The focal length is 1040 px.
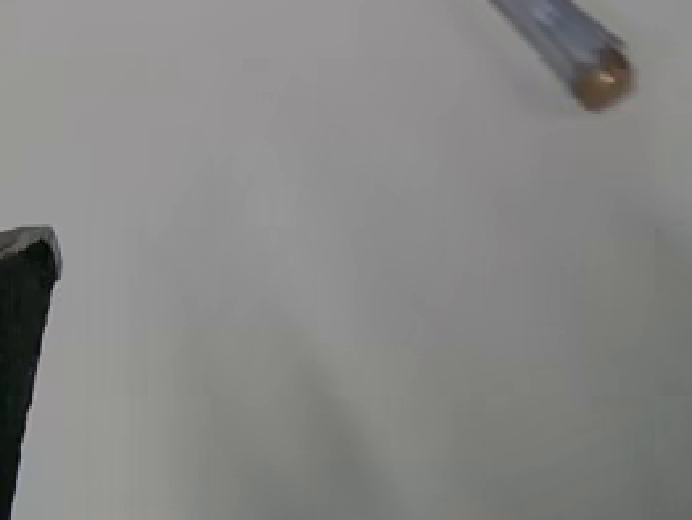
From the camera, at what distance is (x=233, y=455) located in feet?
0.60

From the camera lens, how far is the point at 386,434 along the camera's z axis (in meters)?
0.18

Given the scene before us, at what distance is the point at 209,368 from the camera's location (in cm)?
19.3

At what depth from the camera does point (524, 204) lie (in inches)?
8.24

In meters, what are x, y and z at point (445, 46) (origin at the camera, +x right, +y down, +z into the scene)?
(0.022, -0.048, 0.232)

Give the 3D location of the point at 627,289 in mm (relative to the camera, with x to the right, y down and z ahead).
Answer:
(53, 5, 198)

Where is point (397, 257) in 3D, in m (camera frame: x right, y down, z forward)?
(0.010, -0.001, 0.204)

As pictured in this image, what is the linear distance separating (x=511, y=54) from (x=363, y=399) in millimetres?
89

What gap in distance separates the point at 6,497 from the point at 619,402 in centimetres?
12.4

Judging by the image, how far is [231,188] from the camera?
21.4cm

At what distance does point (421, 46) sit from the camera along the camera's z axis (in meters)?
0.23

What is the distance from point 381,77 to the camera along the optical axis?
22.9cm

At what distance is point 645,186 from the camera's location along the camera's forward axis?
8.29 inches

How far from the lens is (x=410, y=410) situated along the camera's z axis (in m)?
0.19
